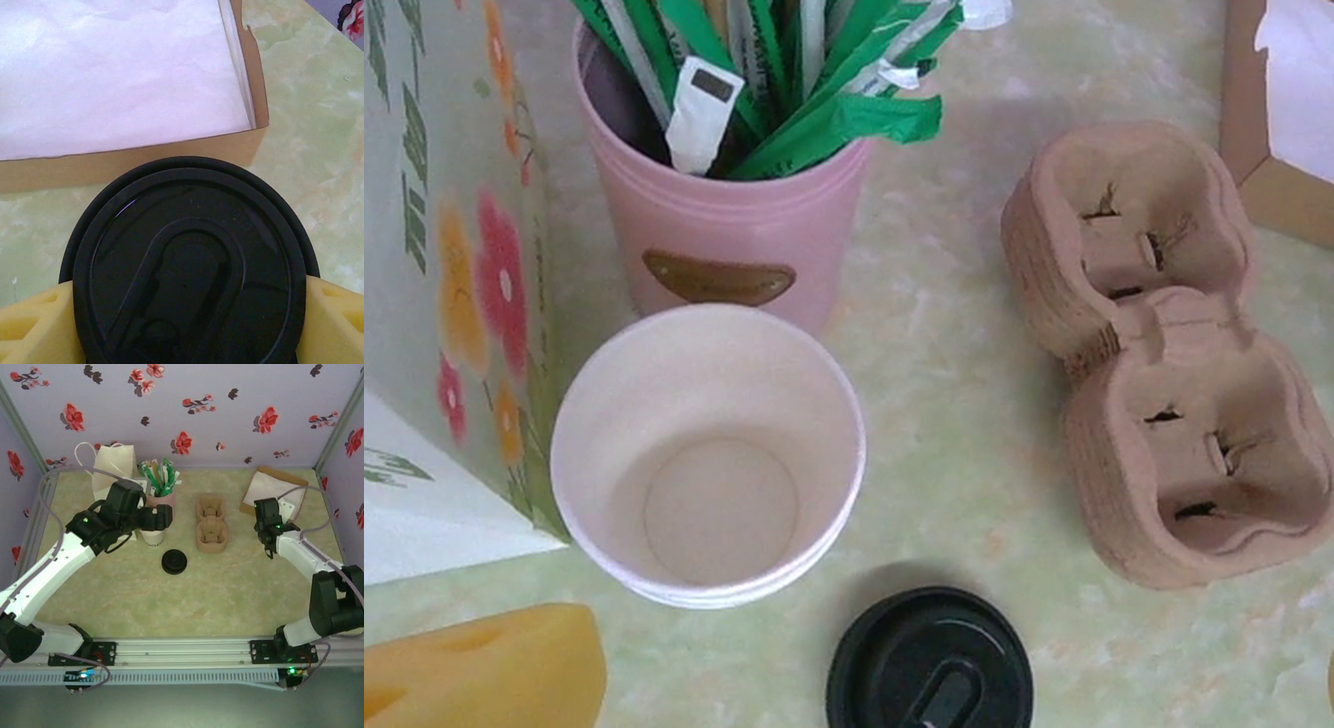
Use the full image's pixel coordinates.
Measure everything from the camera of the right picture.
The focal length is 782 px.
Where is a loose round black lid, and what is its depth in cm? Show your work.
Position in the image: (928, 695)
Opposite edges: (826, 714), (1030, 685)
Size in the image = sqrt((1030 - 826)^2 + (714 - 685)^2) = 206 px
Real size ≈ 8.7 cm
Distance = focal length * real size / size in the image = 782 * 8.7 / 206 = 33.0 cm
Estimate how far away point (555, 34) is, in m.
0.428
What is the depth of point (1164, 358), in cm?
33.7
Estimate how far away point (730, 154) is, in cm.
26.8
